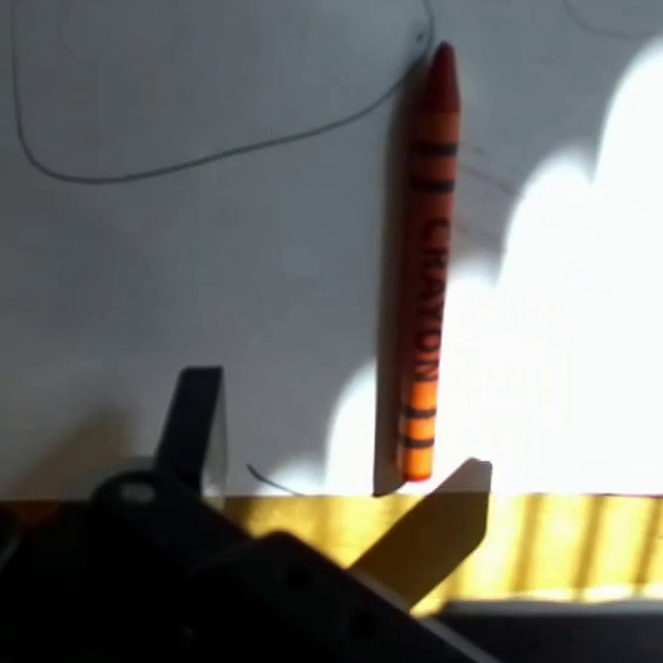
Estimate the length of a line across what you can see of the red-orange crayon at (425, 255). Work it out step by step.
Actual size ≈ 8.5 cm
Edge pixels: (409, 481), (442, 43)
Size in the image = √((442 − 409)² + (481 − 43)²) = 439 px
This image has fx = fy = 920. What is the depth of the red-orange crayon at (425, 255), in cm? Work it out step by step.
Distance from the camera = focal length × actual size / size in the image = 920 × 8.5 / 439 = 17.8 cm
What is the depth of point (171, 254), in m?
0.16
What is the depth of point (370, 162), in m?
0.16
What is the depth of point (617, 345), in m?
0.19
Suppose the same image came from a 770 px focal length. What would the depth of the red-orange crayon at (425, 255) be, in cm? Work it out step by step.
Distance from the camera = focal length × actual size / size in the image = 770 × 8.5 / 439 = 14.9 cm
